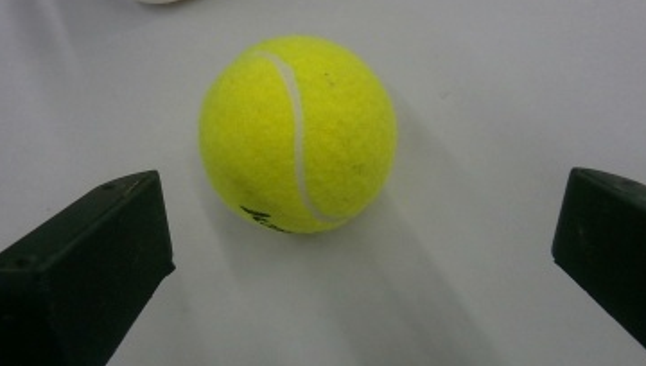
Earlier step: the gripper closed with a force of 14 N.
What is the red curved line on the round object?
The curved line is white, not red, and it is the seam of a tennis ball.
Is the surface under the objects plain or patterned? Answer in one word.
Plain
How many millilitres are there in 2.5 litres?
2500 millilitres
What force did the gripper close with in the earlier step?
The gripper closed with a force of 14 N.
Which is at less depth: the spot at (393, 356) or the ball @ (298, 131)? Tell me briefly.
The nearer one is the ball @ (298, 131).
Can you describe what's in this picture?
A bright yellow tennis ball sits on a pale surface between two dark gripper fingers.
